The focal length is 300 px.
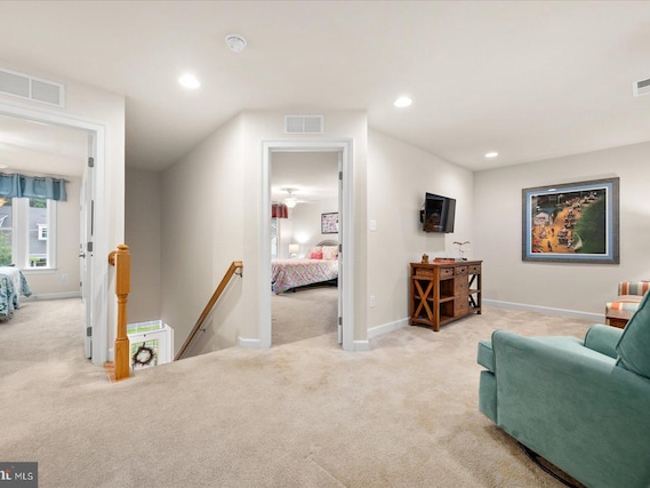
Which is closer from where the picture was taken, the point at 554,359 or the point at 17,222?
the point at 554,359

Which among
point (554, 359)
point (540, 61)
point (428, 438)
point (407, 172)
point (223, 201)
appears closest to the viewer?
point (554, 359)

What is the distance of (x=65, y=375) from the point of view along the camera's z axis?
7.74 feet

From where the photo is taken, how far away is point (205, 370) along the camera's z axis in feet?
8.11

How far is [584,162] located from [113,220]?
5.96 metres

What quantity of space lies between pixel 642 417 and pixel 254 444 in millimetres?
1630

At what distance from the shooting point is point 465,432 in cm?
167

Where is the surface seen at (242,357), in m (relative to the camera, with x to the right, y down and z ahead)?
(-0.76, 1.05, 2.78)

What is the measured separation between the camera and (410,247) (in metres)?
4.10

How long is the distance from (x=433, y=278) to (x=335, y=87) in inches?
96.3

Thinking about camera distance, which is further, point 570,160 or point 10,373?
point 570,160

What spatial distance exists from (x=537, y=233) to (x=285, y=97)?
14.4 ft

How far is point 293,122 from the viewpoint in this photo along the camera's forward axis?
9.92 feet

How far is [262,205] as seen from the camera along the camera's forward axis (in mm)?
3003

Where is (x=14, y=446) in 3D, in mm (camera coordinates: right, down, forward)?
(-1597, 1040, 1539)

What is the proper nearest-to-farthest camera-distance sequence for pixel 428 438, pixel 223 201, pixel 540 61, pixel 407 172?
1. pixel 428 438
2. pixel 540 61
3. pixel 223 201
4. pixel 407 172

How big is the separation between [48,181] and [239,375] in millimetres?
5894

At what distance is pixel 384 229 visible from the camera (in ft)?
12.2

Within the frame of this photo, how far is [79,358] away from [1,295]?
7.15 feet

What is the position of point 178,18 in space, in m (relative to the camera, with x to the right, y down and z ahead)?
(-0.88, -1.36, 1.81)

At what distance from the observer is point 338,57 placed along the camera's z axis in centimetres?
218

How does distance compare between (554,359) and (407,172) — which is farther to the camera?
(407,172)

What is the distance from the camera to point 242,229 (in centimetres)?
309
